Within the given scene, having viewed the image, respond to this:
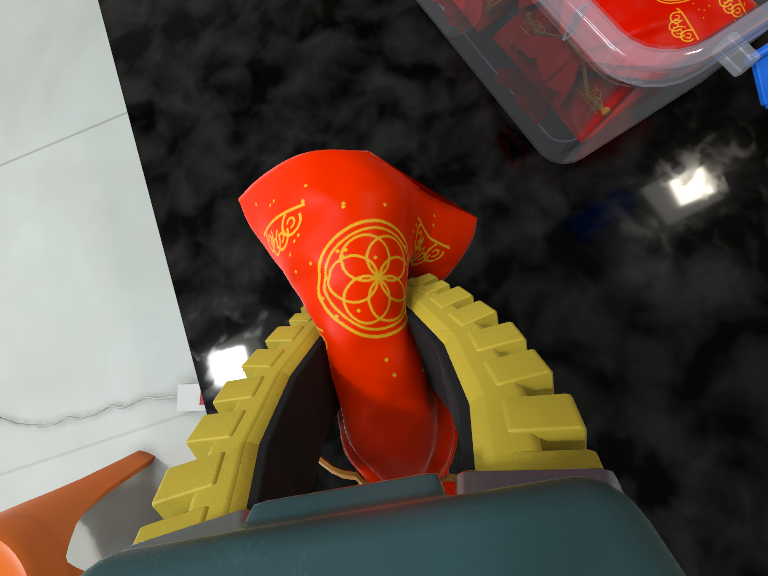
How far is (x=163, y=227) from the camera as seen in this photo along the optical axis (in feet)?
1.23

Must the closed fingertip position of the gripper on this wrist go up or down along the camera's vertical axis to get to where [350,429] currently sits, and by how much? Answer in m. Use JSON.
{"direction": "down", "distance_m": 0.032}

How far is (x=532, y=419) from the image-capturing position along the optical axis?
64mm

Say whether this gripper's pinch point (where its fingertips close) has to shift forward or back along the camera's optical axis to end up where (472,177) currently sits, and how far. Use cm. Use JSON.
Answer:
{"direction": "forward", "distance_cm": 19.7}

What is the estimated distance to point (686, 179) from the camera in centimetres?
30.9

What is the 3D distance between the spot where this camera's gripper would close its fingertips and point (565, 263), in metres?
0.24

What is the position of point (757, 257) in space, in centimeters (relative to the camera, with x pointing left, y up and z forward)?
(-31.3, 2.6, 29.2)

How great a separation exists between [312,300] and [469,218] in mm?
81

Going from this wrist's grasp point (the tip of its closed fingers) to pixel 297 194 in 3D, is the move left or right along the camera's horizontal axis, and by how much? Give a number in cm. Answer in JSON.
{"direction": "left", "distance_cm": 2.5}

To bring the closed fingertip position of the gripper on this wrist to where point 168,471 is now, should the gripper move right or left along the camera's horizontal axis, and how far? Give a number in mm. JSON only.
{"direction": "left", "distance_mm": 44}

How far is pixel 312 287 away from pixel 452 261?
6.4cm

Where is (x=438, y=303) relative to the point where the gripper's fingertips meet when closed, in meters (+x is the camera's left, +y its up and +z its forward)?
(-0.020, 0.008, -0.030)

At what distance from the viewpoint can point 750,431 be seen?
275 mm

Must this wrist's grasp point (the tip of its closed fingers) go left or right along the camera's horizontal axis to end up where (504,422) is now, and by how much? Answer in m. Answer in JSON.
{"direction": "right", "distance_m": 0.025}

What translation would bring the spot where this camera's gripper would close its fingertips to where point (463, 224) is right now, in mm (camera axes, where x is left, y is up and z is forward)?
(-36, 40, 7)

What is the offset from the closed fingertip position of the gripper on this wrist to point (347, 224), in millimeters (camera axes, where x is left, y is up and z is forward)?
(8, 32, -34)

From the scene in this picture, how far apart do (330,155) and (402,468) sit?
0.11 meters

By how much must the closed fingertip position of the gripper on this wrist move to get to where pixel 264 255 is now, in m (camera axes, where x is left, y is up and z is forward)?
(0.119, 0.046, 0.215)

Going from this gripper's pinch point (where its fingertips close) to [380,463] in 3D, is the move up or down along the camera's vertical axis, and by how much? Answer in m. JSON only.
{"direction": "down", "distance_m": 0.045}

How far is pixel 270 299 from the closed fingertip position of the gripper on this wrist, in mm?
235
